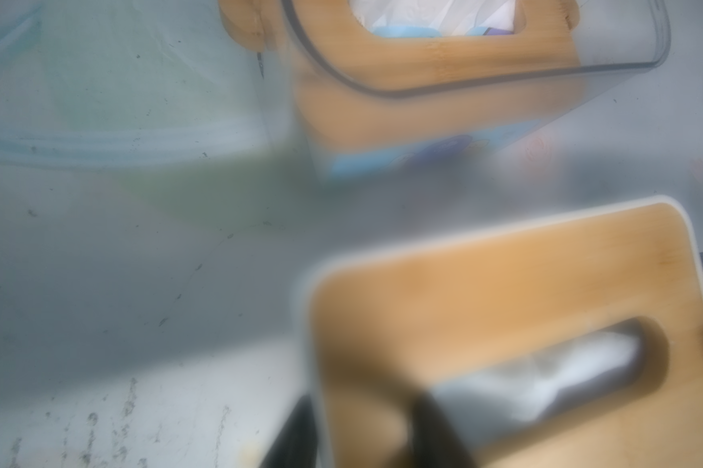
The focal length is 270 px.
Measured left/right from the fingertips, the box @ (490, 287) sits 45 mm to the right.
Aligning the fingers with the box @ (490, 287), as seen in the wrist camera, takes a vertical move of 31 mm up.
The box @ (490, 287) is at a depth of 97 mm.
